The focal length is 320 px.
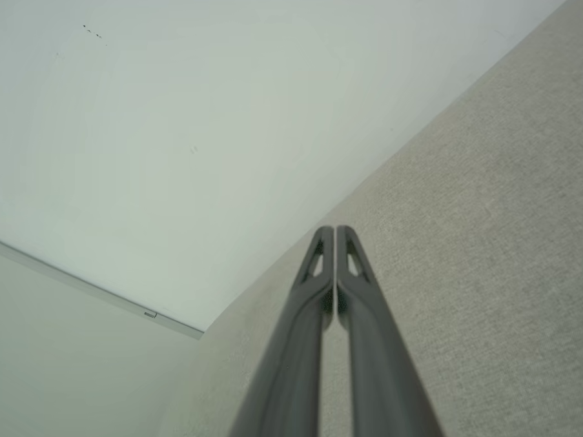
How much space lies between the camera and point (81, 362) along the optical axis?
0.958 meters

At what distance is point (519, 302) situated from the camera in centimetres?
17.4

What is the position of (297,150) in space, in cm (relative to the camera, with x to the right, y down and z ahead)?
(1.4, -14.5, 67.2)

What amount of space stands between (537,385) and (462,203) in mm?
151

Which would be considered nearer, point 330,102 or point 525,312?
point 525,312

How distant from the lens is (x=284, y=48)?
0.566 meters

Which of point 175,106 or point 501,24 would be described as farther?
point 175,106

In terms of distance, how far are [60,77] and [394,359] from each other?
0.842 metres

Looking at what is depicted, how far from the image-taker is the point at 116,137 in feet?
2.420

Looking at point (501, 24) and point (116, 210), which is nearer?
point (501, 24)

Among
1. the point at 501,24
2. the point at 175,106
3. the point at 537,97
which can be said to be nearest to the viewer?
the point at 537,97

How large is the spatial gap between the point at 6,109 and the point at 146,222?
376mm

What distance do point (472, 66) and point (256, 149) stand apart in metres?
0.444

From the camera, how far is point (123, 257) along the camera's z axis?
3.193 feet

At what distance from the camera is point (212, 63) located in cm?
60.6

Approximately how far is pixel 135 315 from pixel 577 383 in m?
1.195

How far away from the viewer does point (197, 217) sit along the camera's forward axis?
831 millimetres

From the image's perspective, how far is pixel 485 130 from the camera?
29.0cm

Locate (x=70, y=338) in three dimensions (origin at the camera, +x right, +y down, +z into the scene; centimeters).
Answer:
(-63.4, 34.5, 97.2)

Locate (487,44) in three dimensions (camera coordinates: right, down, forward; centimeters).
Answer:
(33.0, -29.7, 49.1)

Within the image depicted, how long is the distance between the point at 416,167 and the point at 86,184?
802 mm

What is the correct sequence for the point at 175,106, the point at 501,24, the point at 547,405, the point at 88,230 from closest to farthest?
the point at 547,405
the point at 501,24
the point at 175,106
the point at 88,230

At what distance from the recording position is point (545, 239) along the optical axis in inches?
7.07
